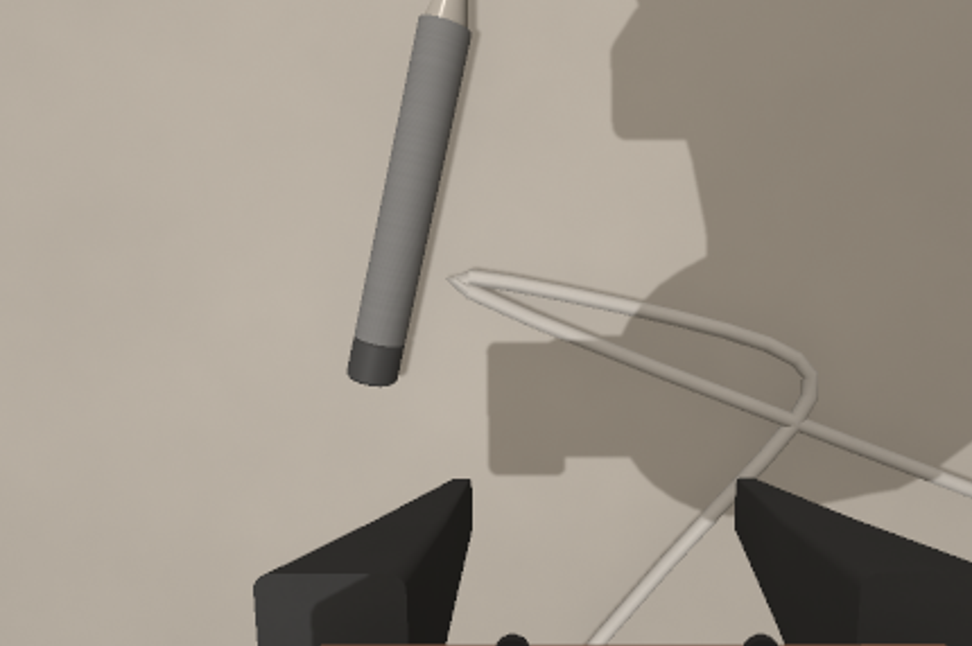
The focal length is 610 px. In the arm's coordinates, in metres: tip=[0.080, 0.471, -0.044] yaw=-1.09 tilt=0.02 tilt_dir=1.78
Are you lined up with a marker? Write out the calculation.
Marker: at (412, 179)
Spot straight below the gripper: (597, 442)
Gap right in the image ~ -0.053 m
Gap up in the image ~ 0.082 m
Image right, in the arm's axes = (cos(yaw), sin(yaw)) = (cos(-1.09), sin(-1.09)) = (0.462, -0.887)
Image up, in the arm's axes = (-sin(yaw), cos(yaw)) = (0.887, 0.462)
Move = gap right * image right + gap up * image up = -0.053 * (0.462, -0.887) + 0.082 * (0.887, 0.462) = (0.048, 0.085) m
Goal = tip + move = (0.080, 0.471) + (0.048, 0.085) = (0.128, 0.556) m
Length of the move = sqrt(0.048**2 + 0.085**2) = 0.098 m
Lined up (within 0.02 m)? 0.098 >= 0.02, so no
